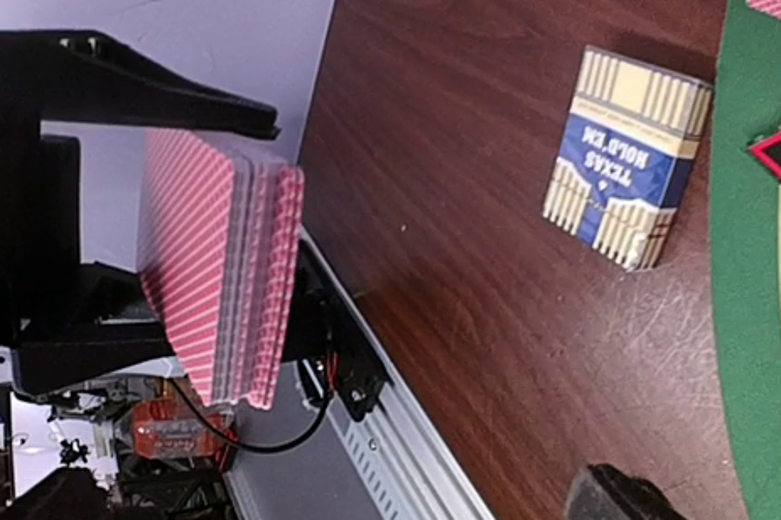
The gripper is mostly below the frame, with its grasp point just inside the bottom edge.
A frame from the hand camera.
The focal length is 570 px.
The vertical component of the blue-and-yellow card box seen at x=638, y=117's offset from the gripper axis, in the wrist image, is 0.031 m up.
To bring the tool in line with the blue-and-yellow card box, nudge it right.
